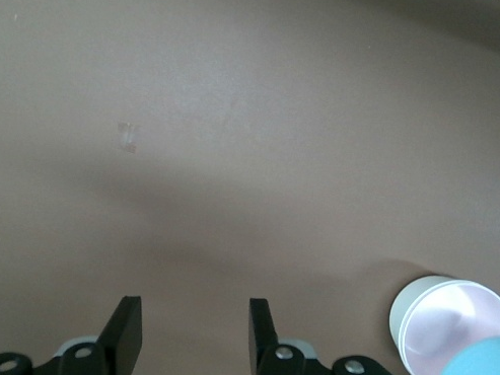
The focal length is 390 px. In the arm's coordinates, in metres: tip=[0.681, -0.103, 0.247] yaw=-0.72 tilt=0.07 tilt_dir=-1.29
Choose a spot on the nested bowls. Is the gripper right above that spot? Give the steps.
Nested bowls: at (449, 327)
Going straight down, the gripper lands at: (195, 198)
Offset right in the image ≈ 0.282 m
Offset up in the image ≈ -0.155 m
Image right, in the arm's axes = (cos(yaw), sin(yaw)) = (cos(-0.72), sin(-0.72)) = (0.752, -0.659)
Image up, in the arm's axes = (-sin(yaw), cos(yaw)) = (0.659, 0.752)
Move = offset right × image right + offset up × image up = 0.282 × (0.752, -0.659) + (-0.155) × (0.659, 0.752) = (0.110, -0.302) m
Goal = tip + move = (0.681, -0.103) + (0.110, -0.302) = (0.791, -0.405) m
Distance to move = √(0.110² + (-0.302)²) = 0.321 m
Lined up (within 0.02 m)? 0.321 ≥ 0.02, so no
